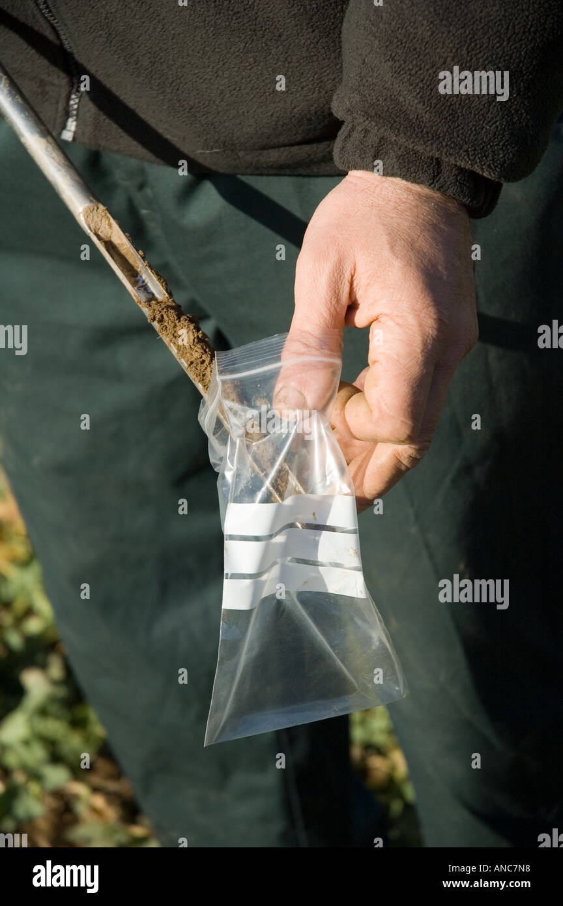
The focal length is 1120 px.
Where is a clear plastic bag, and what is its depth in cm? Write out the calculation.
Location: (290, 552)
Endpoints: (268, 338), (304, 722)
Size in pixels = √((304 - 268)² + (722 - 338)²) = 386 px
True size ≈ 17.8 cm
Distance = focal length × true size / size in pixels = 1120 × 17.8 / 386 = 51.6 cm
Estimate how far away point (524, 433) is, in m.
0.626
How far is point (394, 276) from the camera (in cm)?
47.9
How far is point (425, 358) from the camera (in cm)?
48.0
